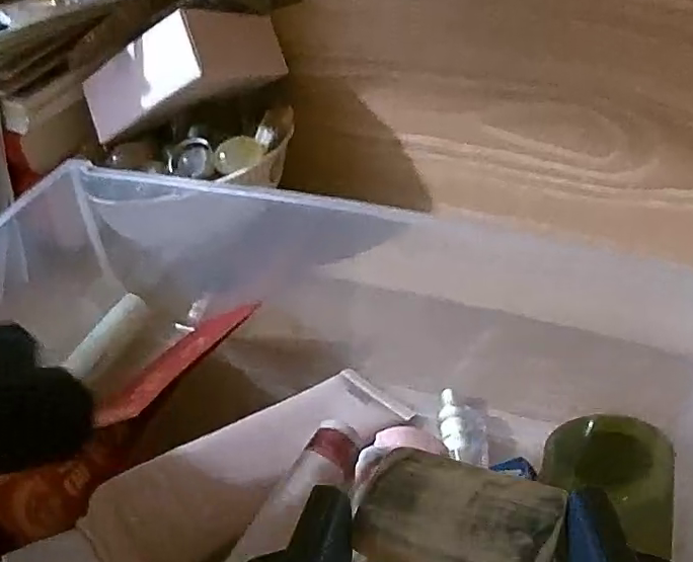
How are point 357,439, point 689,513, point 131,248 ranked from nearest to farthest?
point 689,513, point 357,439, point 131,248

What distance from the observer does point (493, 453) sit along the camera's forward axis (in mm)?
204

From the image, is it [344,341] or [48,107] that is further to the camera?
[48,107]

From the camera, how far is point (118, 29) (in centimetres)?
25.3

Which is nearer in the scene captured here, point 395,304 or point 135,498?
point 135,498

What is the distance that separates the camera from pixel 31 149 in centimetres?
28.1

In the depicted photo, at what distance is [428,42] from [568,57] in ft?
0.212

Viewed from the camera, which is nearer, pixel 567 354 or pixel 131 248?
pixel 567 354

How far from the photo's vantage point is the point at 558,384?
0.201 meters

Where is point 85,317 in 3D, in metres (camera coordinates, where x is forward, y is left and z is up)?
(0.260, 0.116, -0.013)

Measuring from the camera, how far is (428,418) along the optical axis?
220 millimetres

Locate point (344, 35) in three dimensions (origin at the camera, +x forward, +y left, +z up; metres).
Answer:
(0.290, 0.004, 0.120)

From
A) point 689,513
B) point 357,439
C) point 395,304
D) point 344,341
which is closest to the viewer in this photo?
point 689,513

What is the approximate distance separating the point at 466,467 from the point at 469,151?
202 millimetres

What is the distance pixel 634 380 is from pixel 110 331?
8.04 inches

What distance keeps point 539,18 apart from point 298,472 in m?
0.204

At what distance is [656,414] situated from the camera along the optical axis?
19.0 centimetres

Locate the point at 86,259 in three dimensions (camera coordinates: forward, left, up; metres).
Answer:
(0.261, 0.116, 0.012)

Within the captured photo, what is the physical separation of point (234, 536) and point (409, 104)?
0.211m

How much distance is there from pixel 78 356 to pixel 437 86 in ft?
0.649

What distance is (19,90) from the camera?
0.876 ft

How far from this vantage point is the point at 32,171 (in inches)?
11.56

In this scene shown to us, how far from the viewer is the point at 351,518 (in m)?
0.116
